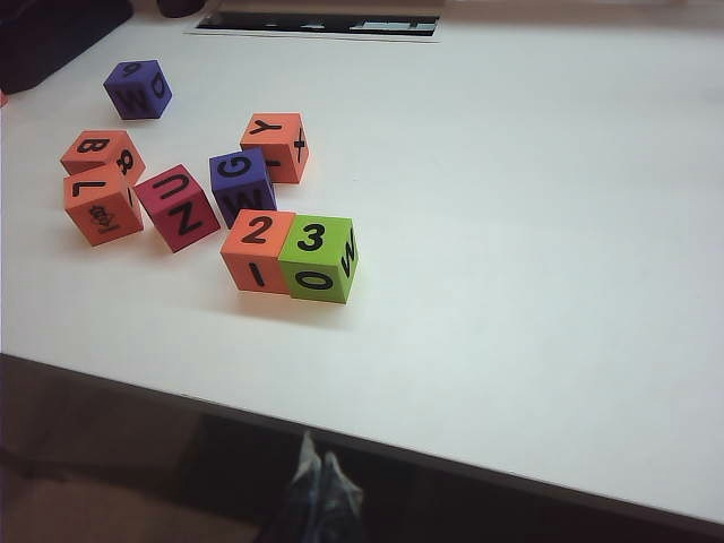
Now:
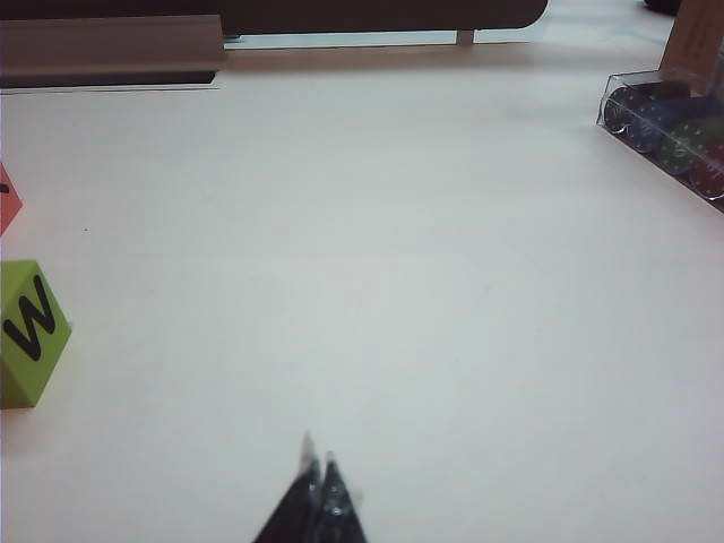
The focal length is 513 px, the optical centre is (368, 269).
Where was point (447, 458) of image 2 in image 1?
[590, 384]
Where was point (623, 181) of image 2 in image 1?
out of view
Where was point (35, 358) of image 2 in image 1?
[348, 276]
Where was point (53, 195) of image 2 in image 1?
[328, 145]
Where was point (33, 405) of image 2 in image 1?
[345, 302]
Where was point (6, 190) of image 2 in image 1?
[303, 145]
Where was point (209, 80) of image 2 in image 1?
[432, 32]
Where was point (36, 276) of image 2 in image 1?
[351, 228]
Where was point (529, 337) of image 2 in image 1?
[667, 317]
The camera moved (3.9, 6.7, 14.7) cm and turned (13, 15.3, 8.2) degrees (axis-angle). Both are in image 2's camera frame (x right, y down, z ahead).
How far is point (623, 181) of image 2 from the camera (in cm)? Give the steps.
Match in image 1: out of view, so can't triangulate
Depth ≈ 39.7 cm
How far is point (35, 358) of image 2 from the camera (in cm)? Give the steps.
Match in image 1: (348, 276)
Lens distortion: small
Without the rotation = (348, 276) rotated by (-13, -15.3, -8.2) degrees = (213, 412)
Disparity in x = 213 − 35 = 178 px
Pixels from centre = 213 − 368 = -155 px
Depth = (focal length × move right − pixels from centre × move ahead) / disparity = (513 × 3.9 − (-155) × 14.7) / 178 = (2000.7 − (-2278.5)) / 178 = 4279.2 / 178 = 24.0 cm
